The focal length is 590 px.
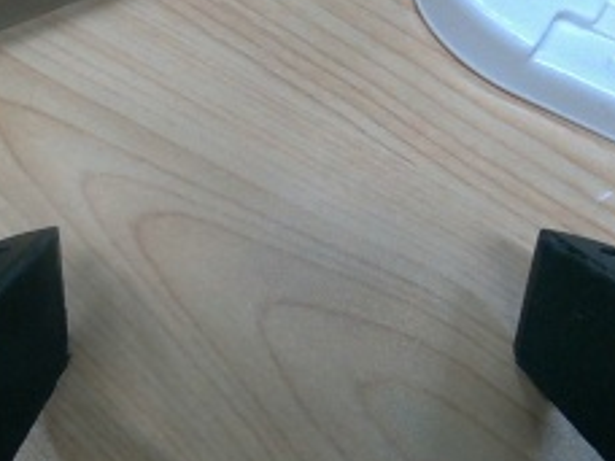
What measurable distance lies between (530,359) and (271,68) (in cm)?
8.0

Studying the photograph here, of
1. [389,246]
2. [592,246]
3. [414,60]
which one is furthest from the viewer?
[414,60]

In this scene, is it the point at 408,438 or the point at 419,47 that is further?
the point at 419,47

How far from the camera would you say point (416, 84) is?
0.442ft

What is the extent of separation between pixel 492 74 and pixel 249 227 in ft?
0.216

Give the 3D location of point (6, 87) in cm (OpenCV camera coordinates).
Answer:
(-6.7, -3.2, 12.3)

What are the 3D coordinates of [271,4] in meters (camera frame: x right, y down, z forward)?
(-0.009, -0.055, 0.143)

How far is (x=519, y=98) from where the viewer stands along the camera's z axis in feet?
0.444

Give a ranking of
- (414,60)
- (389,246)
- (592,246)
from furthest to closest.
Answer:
(414,60) > (389,246) > (592,246)

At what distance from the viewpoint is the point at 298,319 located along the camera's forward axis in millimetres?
105

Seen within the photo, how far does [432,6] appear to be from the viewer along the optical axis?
0.461 ft

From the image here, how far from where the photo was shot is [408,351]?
4.12 inches

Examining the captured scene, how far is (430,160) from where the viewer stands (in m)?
0.125

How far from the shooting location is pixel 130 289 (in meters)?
0.104

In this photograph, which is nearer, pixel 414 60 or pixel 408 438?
pixel 408 438

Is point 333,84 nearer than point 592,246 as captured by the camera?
No

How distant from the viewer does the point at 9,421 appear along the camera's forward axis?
2.65 inches

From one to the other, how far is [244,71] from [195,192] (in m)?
0.034

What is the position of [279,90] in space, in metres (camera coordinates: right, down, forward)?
(-0.007, -0.031, 0.130)

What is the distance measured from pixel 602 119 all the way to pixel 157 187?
9.3 cm

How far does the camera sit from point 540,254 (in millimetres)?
89

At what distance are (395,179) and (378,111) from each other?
0.057ft

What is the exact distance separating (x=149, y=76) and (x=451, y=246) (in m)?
0.074
